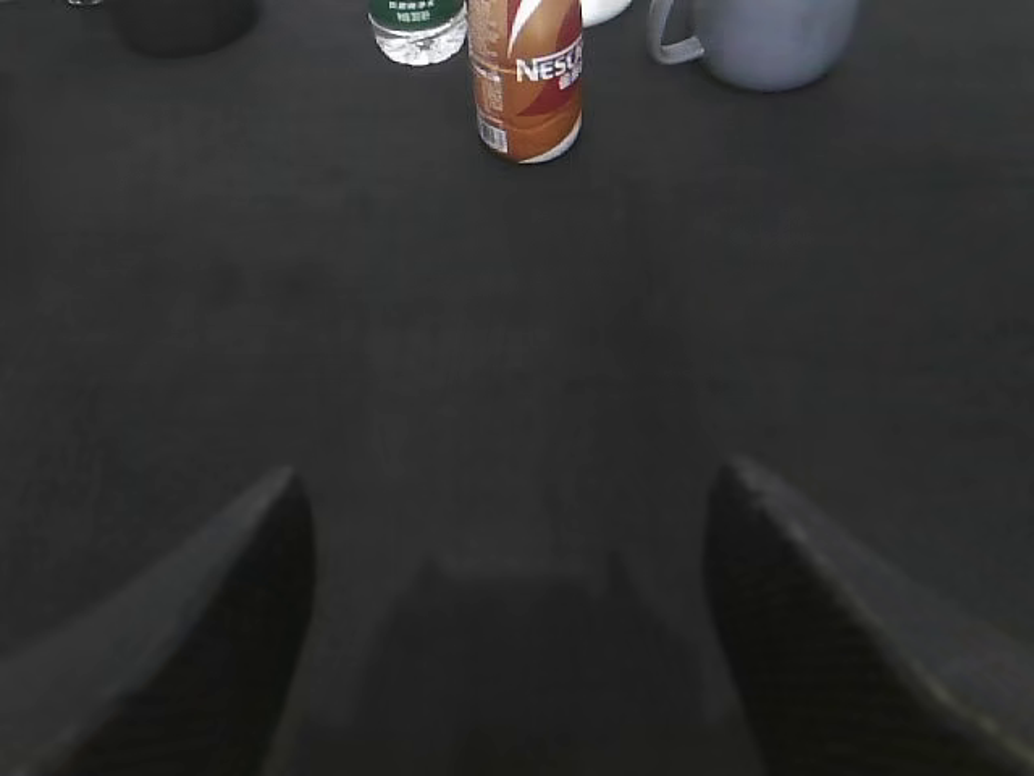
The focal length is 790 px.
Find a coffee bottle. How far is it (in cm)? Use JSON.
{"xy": [525, 78], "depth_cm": 36.4}
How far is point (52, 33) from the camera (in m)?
0.501
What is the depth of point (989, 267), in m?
0.334
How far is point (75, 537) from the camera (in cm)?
29.0
